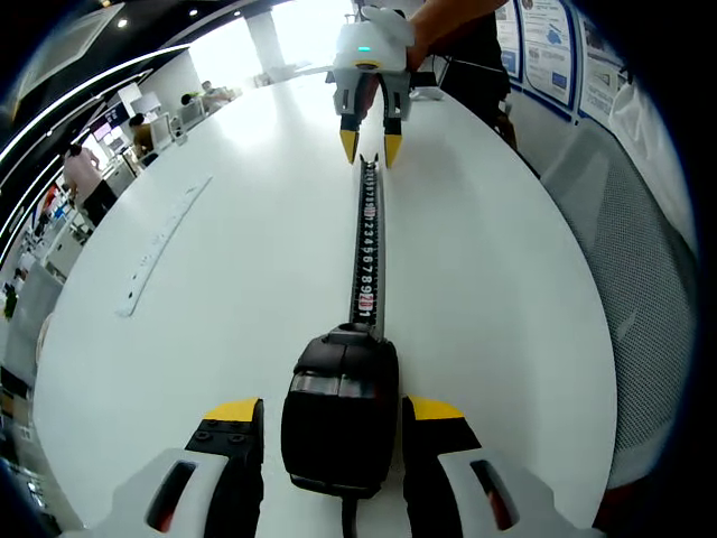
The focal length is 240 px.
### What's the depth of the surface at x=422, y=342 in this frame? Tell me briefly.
16.5 cm from the camera.

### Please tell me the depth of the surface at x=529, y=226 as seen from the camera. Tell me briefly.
Looks like 20.4 cm.

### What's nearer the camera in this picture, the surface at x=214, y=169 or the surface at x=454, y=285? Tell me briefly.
The surface at x=454, y=285, I think.

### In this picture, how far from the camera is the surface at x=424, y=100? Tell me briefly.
Around 46.7 cm.

